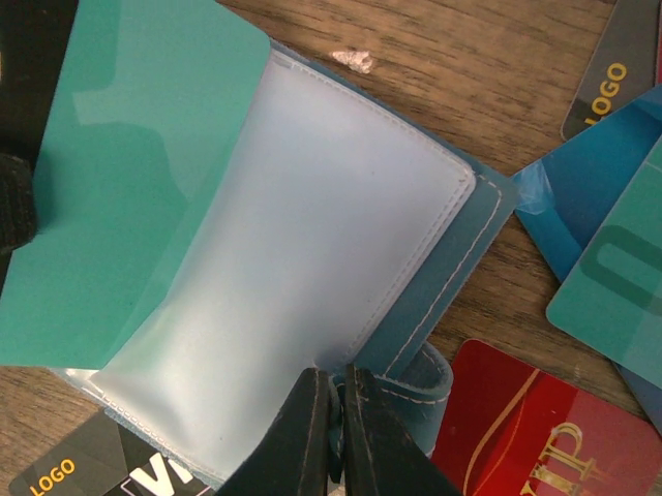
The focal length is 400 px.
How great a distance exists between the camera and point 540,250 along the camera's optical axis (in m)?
0.096

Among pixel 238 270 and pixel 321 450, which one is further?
pixel 238 270

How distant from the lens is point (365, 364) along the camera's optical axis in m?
0.093

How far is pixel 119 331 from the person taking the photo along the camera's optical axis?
3.70 inches

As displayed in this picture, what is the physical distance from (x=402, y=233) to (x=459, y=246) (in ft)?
0.043

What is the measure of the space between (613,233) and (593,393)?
3.9cm

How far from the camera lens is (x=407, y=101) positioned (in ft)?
0.323

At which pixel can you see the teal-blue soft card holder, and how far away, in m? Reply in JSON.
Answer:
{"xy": [484, 219], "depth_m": 0.088}

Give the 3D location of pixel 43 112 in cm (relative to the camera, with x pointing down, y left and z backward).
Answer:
(-2.4, 5.1, -7.1)

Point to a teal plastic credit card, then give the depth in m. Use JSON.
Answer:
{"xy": [115, 176], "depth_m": 0.080}

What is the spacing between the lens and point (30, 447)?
0.111 metres

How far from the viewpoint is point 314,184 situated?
0.090m

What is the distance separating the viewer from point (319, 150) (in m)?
0.089

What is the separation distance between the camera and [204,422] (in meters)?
0.096

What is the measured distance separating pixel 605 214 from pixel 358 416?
0.073 m

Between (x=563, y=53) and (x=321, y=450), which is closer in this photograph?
(x=321, y=450)

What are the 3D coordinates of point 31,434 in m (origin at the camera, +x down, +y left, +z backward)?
(0.052, 0.083, -0.111)

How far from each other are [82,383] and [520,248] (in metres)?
0.113
